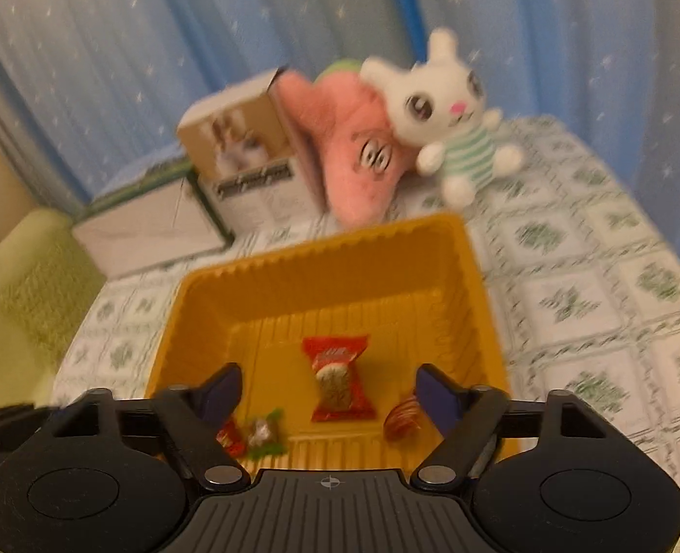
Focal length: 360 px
Prompt: checking depth order, the point at 578,22 or the point at 521,320 nearer the camera?
A) the point at 521,320
B) the point at 578,22
Response: A

Prompt: Between the point at 333,454 and the point at 487,203, how much farther out is the latter?
A) 9.8 inches
B) 17.8 inches
C) 5.3 inches
Response: C

Prompt: What's the distance from my viewpoint to the point at 49,251?
A) 78.3 inches
B) 54.6 inches
C) 38.1 inches
Response: C

Prompt: The point at 327,193: less than 39 inches from camera?
A) No
B) Yes
Response: B

Prompt: How far from the point at 578,22 is the point at 333,454?
A) 3.8 inches
B) 7.3 inches
C) 14.1 inches
D) 27.2 inches
Response: D

